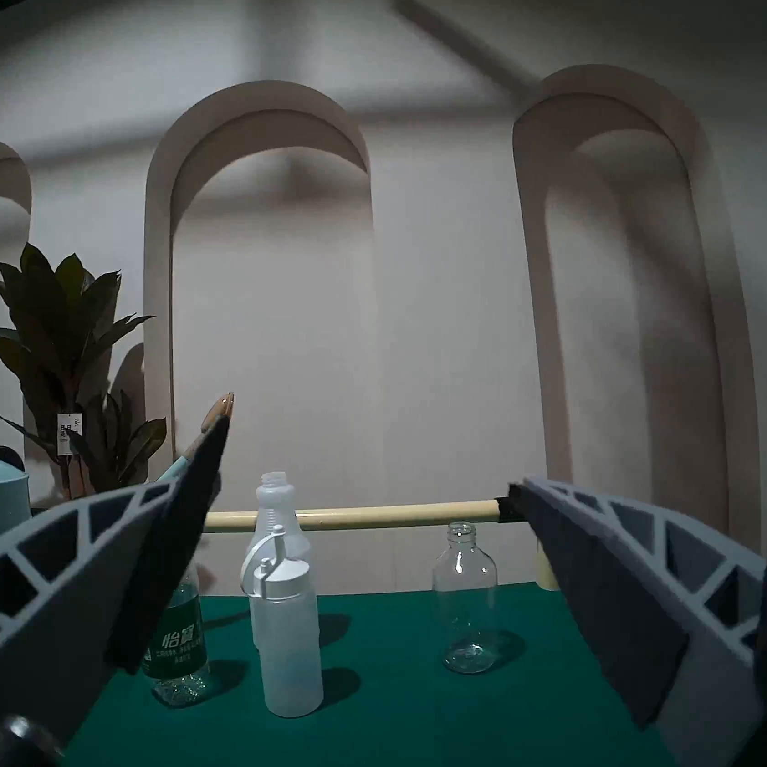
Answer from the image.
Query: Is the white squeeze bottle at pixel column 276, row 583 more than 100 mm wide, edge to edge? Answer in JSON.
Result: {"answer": false}
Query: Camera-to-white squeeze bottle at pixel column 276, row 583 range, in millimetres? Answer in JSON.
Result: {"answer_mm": 346}
